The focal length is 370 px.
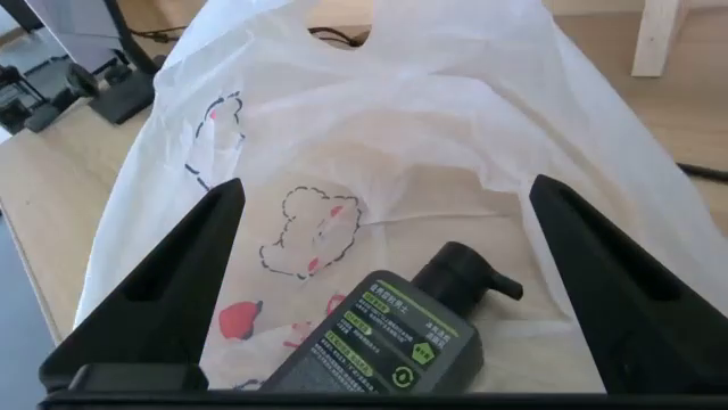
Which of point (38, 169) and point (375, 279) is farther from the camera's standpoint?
point (38, 169)

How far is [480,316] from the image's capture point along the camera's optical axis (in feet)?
0.613

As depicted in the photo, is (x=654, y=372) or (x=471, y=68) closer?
(x=654, y=372)

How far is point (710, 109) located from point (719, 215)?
0.106 meters

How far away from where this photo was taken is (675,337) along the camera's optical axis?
66 mm

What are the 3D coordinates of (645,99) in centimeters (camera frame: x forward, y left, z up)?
(28.1, -21.7, 7.9)

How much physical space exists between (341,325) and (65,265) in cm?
31.8

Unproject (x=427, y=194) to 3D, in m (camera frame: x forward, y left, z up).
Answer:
(0.248, -0.044, 0.006)

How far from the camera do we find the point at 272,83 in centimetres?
17.8

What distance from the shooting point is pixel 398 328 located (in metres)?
0.160

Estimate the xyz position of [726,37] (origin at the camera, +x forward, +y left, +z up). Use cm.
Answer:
(29.9, -29.5, 13.5)

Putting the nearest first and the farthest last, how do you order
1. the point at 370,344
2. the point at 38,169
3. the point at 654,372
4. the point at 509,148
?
the point at 654,372 < the point at 370,344 < the point at 509,148 < the point at 38,169

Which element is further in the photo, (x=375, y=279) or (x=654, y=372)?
(x=375, y=279)

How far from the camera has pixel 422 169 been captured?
0.251 m

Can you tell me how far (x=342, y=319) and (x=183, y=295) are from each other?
10.2 centimetres

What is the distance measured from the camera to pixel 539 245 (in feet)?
0.645

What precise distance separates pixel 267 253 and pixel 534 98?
187 mm

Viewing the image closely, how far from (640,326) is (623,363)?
1.1 cm

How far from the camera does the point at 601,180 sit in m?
0.168

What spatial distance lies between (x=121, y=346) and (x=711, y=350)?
0.103 meters

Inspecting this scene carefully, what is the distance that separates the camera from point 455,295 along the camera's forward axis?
176 millimetres

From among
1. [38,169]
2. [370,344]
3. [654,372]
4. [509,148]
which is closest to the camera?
[654,372]

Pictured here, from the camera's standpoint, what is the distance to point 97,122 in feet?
2.081
